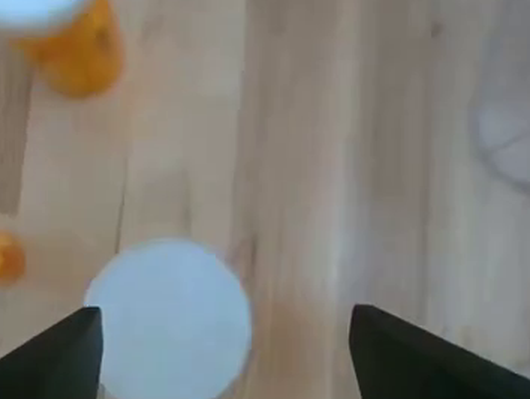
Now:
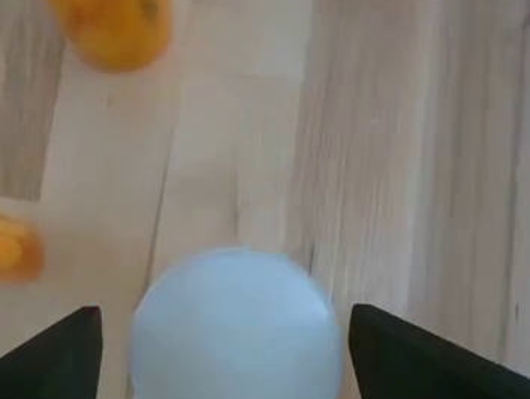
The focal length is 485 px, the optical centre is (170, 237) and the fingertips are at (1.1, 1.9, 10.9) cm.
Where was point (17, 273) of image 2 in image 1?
[0, 278]
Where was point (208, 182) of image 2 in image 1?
[164, 189]
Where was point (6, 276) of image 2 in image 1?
out of view
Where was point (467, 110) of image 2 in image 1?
[383, 112]
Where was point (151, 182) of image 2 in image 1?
[114, 194]
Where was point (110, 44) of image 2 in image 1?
[71, 76]
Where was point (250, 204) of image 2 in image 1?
[201, 205]
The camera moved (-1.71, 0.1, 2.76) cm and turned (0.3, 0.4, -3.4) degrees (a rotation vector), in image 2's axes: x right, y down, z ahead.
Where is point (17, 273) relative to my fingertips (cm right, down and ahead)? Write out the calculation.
Match in image 1: (0, 278)
Lens distortion: small
Corrected for the turn = (0, 278) rotated by (-0.3, -0.4, 3.4) degrees = (-6, 270)
Shift in x = -6 − 17 = -23 px
Pixels from centre = -6 − 170 = -176 px
Depth = (focal length × move right − pixels from centre × move ahead) ÷ shift = (485 × (-1.71) − (-176) × 2.76) ÷ (-23) = (-829.35 − (-485.76)) ÷ (-23) = -343.59 ÷ (-23) = 14.9 cm
Right of the camera = (x − centre x) × depth ÷ focal length = (17 − 170) × 14.9 ÷ 485 = -4.7 cm
Down from the camera = (y − centre y) × depth ÷ focal length = (273 − 237) × 14.9 ÷ 485 = 1.1 cm
From the fingertips = (right, down, depth) − fingertips = (-4.7, 1.1, 14.9) − (1.1, 1.9, 10.9) = (-5.8, -0.8, 4.0) cm
Is that point where the fingertips would close? no
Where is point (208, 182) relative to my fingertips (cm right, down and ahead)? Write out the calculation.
Match in image 1: (164, 189)
Lens distortion: small
Corrected for the turn = (164, 189) rotated by (-0.3, -0.4, 3.4) degrees = (163, 191)
Shift in x = 163 − 208 = -45 px
Pixels from centre = 163 − 170 = -7 px
Depth = (focal length × move right − pixels from centre × move ahead) ÷ shift = (485 × (-1.71) − (-7) × 2.76) ÷ (-45) = (-829.35 − (-19.32)) ÷ (-45) = -810.03 ÷ (-45) = 18.0 cm
Right of the camera = (x − centre x) × depth ÷ focal length = (208 − 170) × 18.0 ÷ 485 = 1.4 cm
Down from the camera = (y − centre y) × depth ÷ focal length = (182 − 237) × 18.0 ÷ 485 = -2.0 cm
From the fingertips = (right, down, depth) − fingertips = (1.4, -2.0, 18.0) − (1.1, 1.9, 10.9) = (0.3, -3.9, 7.1) cm
Is that point where the fingertips would close? no
